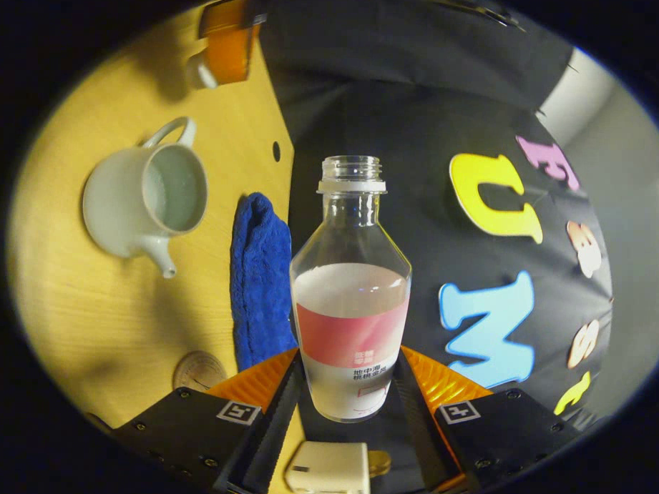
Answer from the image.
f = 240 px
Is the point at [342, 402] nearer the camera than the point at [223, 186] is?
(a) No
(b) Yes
b
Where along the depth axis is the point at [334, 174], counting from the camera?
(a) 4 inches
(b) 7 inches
a
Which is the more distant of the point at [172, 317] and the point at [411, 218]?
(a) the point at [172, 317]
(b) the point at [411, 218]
b
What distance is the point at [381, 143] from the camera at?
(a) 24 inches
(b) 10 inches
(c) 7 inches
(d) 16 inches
a
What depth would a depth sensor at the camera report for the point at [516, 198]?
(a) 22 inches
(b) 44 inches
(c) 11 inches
a
